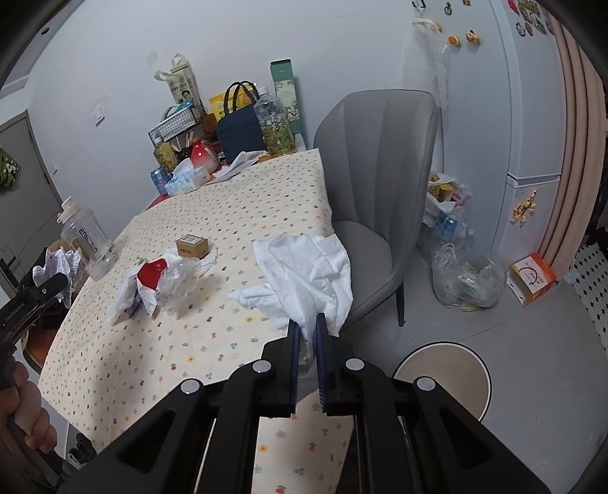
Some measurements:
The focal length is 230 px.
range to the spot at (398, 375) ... 44.1 centimetres
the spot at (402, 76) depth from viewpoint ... 77.0 centimetres
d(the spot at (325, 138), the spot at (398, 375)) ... 74.2 centimetres
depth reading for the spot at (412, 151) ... 45.0 centimetres
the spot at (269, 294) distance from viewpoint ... 15.4 centimetres
